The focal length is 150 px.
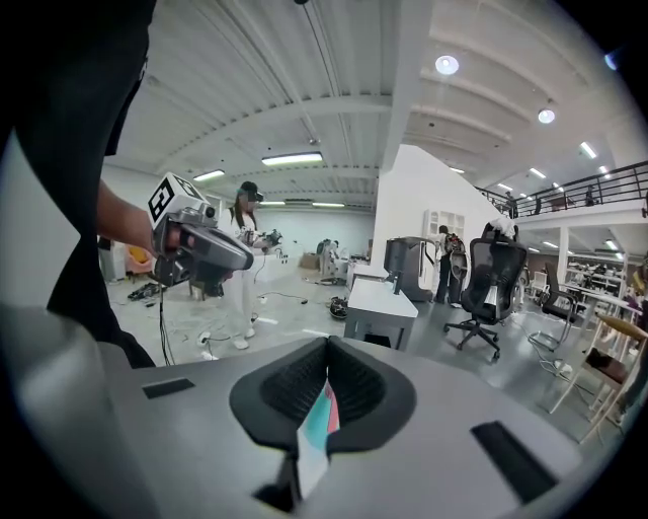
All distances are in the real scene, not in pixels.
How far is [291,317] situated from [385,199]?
2.807m

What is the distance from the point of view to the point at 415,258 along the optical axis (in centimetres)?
226.3

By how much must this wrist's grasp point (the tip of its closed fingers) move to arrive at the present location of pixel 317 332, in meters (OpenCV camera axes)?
(-0.118, 0.891, 1.780)

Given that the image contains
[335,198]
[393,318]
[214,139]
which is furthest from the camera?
[335,198]

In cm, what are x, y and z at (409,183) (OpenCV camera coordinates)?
(194.1, -180.1, 313.8)

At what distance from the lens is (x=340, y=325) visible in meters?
2.104

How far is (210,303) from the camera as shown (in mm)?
2186

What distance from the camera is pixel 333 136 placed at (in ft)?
7.212

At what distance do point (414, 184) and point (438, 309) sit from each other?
2.794 meters

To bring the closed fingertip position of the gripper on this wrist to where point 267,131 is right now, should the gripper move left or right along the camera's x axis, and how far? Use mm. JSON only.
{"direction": "left", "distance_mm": 1012}

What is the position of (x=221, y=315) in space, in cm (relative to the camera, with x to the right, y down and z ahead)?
(-154.1, 80.5, 190.7)

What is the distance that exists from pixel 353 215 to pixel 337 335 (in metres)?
4.449

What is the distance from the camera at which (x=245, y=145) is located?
2.449m

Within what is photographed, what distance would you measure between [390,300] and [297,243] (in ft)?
17.035

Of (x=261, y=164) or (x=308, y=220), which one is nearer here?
(x=261, y=164)

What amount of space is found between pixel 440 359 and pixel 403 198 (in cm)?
326.4

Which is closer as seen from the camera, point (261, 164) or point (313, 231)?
point (261, 164)

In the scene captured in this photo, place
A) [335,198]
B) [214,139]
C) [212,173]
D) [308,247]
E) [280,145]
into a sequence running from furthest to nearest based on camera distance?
[308,247] > [335,198] > [212,173] > [280,145] > [214,139]

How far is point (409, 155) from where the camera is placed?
10.094ft

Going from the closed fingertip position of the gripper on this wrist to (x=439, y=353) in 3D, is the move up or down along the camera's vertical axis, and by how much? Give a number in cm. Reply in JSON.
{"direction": "down", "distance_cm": 78.1}

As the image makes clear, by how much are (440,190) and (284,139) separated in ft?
12.029

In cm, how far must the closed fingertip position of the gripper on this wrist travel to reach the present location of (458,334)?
212.7

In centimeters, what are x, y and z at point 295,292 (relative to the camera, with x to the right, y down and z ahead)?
(-71.1, 71.4, 334.3)

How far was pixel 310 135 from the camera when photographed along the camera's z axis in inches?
87.03

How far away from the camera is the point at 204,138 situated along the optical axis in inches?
74.96

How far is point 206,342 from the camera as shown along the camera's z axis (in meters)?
1.304

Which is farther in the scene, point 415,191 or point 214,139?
point 415,191
